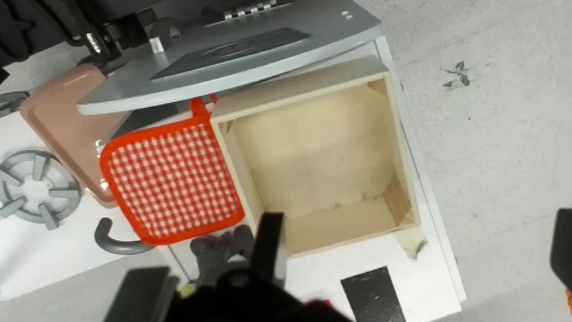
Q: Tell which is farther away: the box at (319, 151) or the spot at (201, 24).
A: the spot at (201, 24)
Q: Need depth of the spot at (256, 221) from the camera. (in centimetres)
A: about 39.7 cm
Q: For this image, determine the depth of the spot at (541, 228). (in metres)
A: about 1.401 m
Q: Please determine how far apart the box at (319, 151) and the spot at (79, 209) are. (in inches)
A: about 23.3 in
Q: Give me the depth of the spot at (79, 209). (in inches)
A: about 34.3 in
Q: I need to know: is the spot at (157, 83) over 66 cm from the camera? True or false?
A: false
